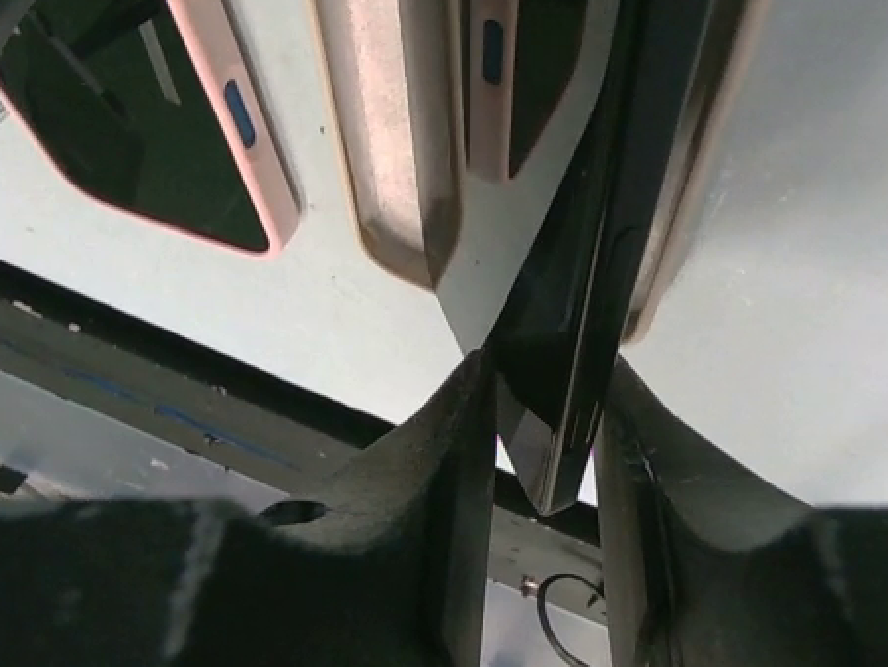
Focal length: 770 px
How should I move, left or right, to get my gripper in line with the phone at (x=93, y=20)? left
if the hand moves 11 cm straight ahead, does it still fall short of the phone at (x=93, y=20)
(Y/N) N.
